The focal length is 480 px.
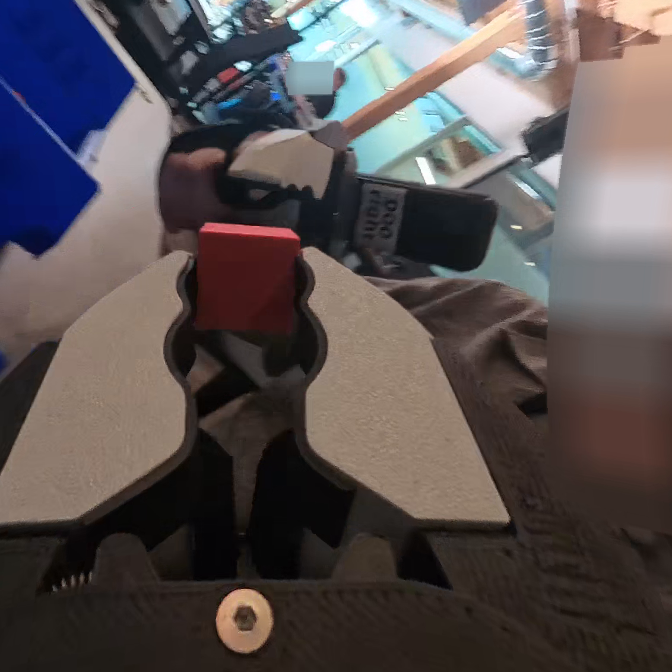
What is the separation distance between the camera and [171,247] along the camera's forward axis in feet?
2.570

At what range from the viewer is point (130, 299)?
9.8cm

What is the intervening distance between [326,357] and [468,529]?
0.036 meters

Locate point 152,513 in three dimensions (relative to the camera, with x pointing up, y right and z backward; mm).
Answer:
(-25, -27, -68)

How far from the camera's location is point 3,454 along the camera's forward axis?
0.066m

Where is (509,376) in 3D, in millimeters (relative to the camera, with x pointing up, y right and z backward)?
(-28, 135, -424)

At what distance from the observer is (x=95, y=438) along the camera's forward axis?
7.0cm

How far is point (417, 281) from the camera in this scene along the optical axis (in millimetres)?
527

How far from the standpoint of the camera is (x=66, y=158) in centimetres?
23.5

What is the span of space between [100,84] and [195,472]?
44.5 centimetres

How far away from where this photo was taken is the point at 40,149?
0.748ft

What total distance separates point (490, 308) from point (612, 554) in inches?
17.40

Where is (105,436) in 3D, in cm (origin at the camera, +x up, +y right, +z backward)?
(-1.5, -3.6, -7.0)

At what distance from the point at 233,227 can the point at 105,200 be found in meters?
0.408

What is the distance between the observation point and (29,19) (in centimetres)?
33.4

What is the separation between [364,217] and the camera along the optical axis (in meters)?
0.307

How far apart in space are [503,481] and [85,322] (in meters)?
0.079
